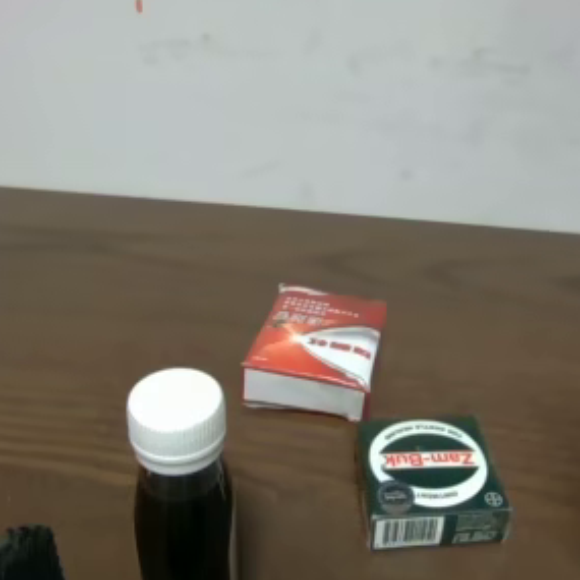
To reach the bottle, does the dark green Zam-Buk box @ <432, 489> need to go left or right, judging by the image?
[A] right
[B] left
B
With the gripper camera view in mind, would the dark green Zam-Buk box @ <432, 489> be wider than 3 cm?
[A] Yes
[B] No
A
